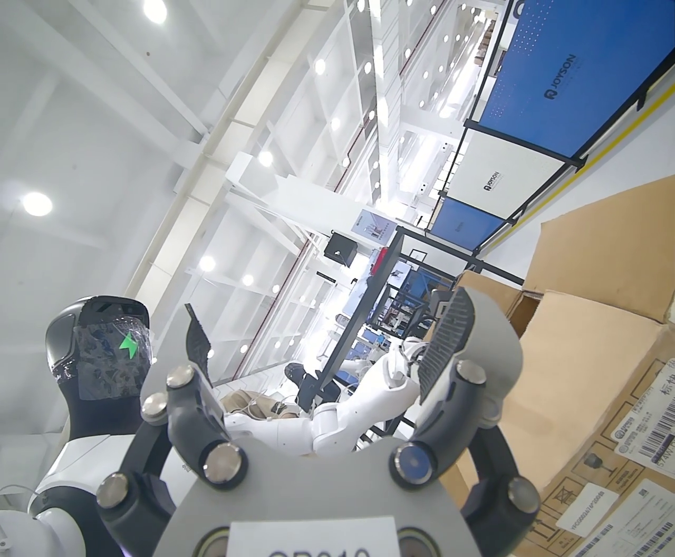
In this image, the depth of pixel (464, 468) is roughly 315 millimetres.
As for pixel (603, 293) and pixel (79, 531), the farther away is pixel (79, 531).
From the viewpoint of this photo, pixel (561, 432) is 212 millimetres away.
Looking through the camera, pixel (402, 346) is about 472 millimetres away.
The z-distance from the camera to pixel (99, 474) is 341 millimetres.
